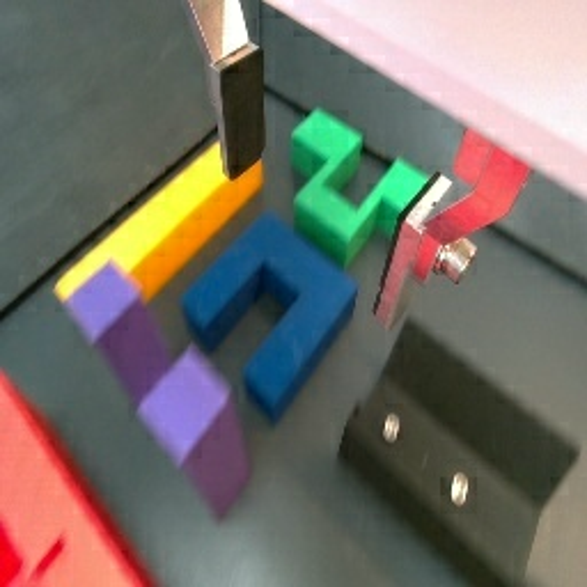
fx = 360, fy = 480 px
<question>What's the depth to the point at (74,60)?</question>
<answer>0.330 m.</answer>
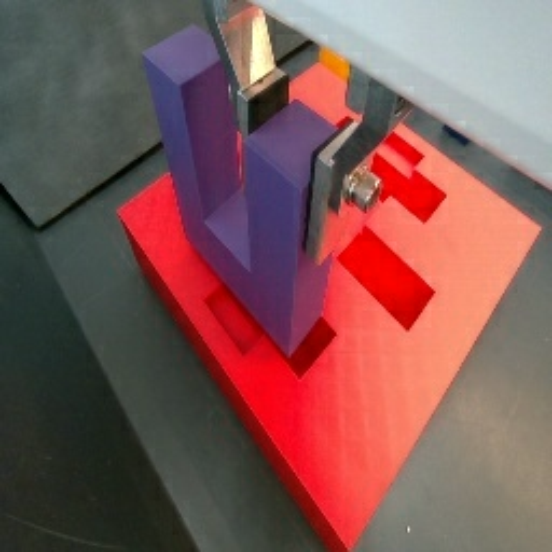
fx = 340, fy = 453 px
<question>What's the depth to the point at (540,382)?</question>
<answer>0.255 m.</answer>
